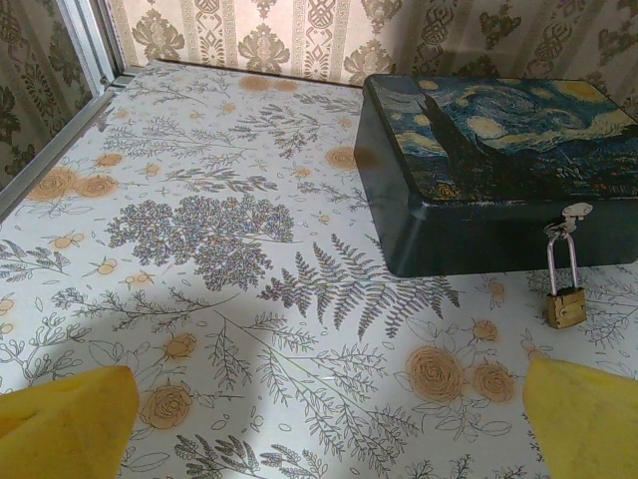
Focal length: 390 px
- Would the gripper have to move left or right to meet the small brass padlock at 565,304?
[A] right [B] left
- A
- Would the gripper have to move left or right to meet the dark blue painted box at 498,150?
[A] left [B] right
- B
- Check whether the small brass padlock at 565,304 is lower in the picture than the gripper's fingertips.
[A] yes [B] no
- B
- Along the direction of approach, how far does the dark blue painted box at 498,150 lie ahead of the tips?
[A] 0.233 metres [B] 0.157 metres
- A
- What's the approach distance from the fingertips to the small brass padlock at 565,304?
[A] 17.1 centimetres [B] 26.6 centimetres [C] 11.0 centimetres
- A
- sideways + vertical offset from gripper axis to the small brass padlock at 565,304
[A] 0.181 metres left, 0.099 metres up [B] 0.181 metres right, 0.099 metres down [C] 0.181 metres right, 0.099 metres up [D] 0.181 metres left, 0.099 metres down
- B
